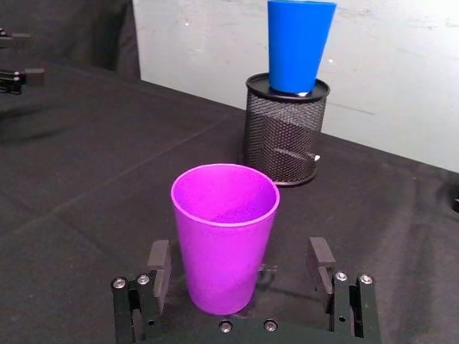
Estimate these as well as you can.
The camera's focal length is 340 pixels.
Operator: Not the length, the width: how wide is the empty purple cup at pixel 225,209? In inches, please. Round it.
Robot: about 2 in
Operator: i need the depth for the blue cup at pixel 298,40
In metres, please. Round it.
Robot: about 0.30 m
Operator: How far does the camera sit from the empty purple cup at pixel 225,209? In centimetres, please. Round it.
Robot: about 24 cm
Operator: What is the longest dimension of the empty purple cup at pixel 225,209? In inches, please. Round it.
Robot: about 4 in
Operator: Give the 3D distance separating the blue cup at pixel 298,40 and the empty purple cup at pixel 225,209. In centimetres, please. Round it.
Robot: about 17 cm
